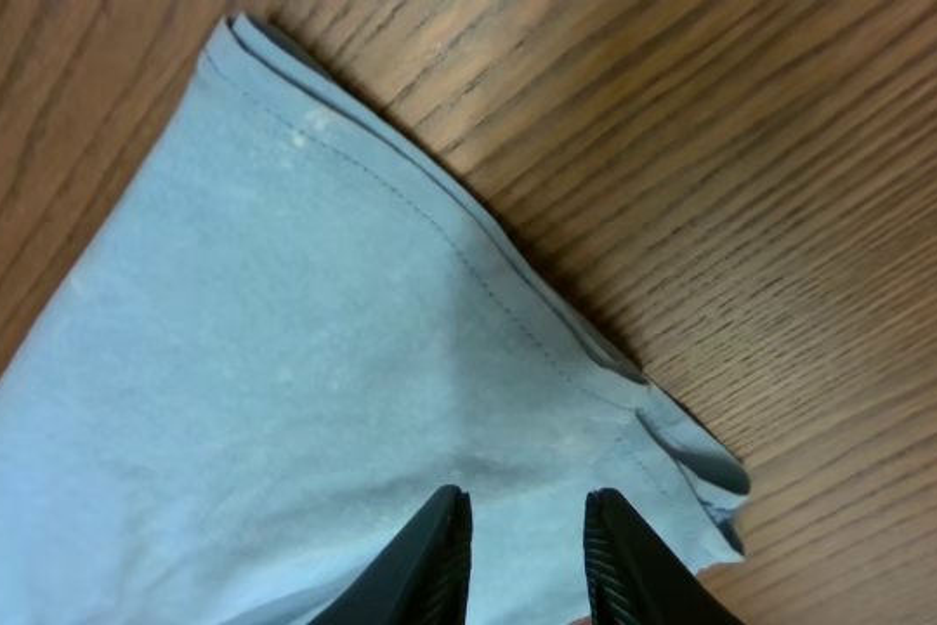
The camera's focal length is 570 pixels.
Is the gap between the fingertips and the cloth @ (306,355) smaller than 0.2m? (yes/no)
yes
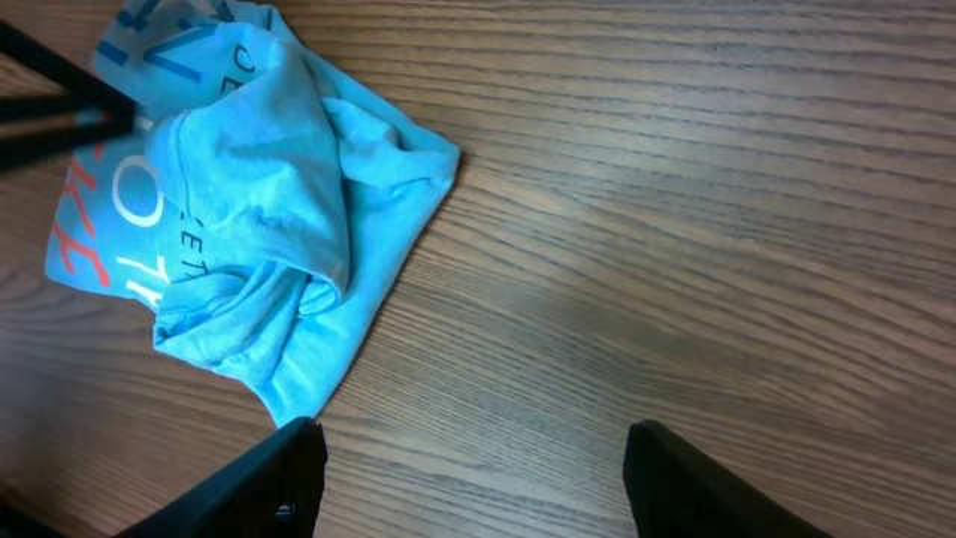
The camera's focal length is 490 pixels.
Is the gap between the fingertips and the blue fabric @ (244,215) smaller than 0.37m? (yes/no)
yes
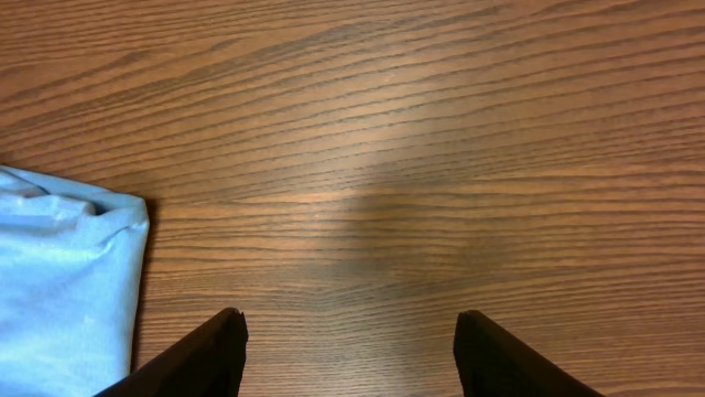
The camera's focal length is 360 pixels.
Is the gap between the fingertips and the blue fabric @ (74,226) smaller than 0.57m? (yes/no)
yes
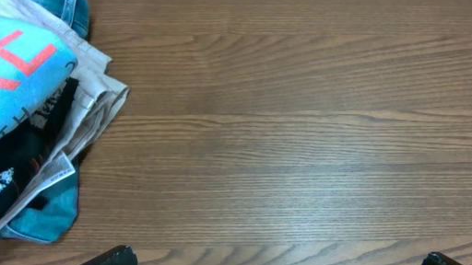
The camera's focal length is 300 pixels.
Is the gap between the fingertips and the cloth @ (30,61) smaller than 0.5m? (yes/no)
yes
